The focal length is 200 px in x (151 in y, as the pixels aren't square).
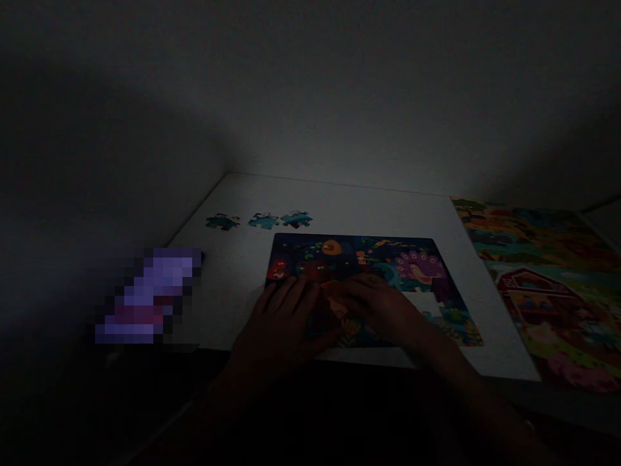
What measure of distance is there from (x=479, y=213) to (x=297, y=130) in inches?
19.84

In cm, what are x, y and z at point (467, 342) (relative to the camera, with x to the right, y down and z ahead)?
(21.7, 20.1, 26.5)

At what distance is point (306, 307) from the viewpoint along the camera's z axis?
27.3cm

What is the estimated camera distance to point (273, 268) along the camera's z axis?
334mm

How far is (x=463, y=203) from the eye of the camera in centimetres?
48.1

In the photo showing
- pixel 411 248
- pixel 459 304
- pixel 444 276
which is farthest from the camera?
pixel 411 248

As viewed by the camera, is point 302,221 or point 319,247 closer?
point 319,247

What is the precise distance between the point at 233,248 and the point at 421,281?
1.074 feet

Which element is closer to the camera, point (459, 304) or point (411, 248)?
point (459, 304)

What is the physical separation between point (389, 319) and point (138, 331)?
0.334 meters

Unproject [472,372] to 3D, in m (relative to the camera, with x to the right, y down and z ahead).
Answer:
(0.184, 0.210, 0.218)

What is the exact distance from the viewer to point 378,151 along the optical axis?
493 millimetres

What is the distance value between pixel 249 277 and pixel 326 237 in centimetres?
16.3

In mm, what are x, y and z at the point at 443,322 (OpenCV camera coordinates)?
(194, 174, 283)

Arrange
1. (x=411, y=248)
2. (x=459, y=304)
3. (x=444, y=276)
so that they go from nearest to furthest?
(x=459, y=304), (x=444, y=276), (x=411, y=248)

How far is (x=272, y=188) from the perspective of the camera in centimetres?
47.5

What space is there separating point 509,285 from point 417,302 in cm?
18.2

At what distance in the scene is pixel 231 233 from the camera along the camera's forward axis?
1.254 feet

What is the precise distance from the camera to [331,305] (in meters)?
0.290

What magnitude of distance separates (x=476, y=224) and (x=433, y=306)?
27.8 centimetres

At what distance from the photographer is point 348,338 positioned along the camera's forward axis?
26.5 centimetres

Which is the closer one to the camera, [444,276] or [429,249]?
[444,276]

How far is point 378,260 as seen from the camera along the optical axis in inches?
13.80
